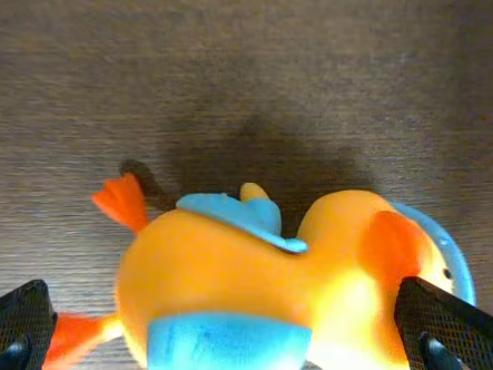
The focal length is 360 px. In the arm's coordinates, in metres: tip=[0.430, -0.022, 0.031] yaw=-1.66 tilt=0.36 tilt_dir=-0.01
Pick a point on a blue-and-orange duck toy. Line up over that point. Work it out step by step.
Blue-and-orange duck toy: pixel (240, 298)
Going straight down, the gripper lands at: (224, 298)
Gap right in the picture: about 0.004 m
Gap up in the picture: about 0.001 m
Picture right, in the arm's axes = (cos(yaw), sin(yaw)) = (cos(-1.66), sin(-1.66)) = (-0.089, -0.996)
Picture up, in the arm's axes = (-sin(yaw), cos(yaw)) = (0.996, -0.089)
Move = gap right * picture right + gap up * picture up = 0.004 * (-0.089, -0.996) + 0.001 * (0.996, -0.089) = (0.001, -0.004) m
Target = tip + move = (0.430, -0.022) + (0.001, -0.004) = (0.431, -0.026) m
Length of the move = sqrt(0.001^2 + (-0.004)^2) = 0.004 m
Lined up before the move (within 0.02 m)? 0.004 < 0.02, so yes
